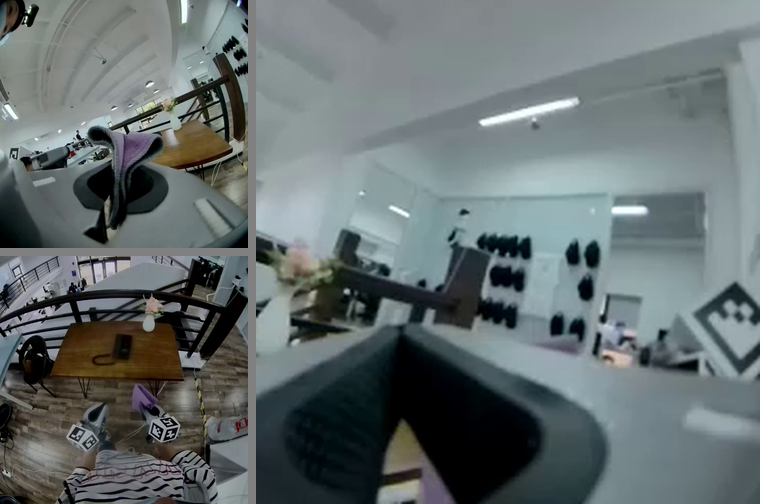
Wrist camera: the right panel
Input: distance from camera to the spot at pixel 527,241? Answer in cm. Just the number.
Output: 440.8
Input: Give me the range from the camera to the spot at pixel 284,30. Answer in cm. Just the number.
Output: 277.1
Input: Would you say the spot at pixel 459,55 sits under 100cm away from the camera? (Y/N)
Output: N.
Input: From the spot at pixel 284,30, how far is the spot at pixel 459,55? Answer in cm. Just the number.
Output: 291.3
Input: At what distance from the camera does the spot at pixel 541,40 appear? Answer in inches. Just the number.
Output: 73.3
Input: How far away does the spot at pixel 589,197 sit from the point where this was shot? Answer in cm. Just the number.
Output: 411.9
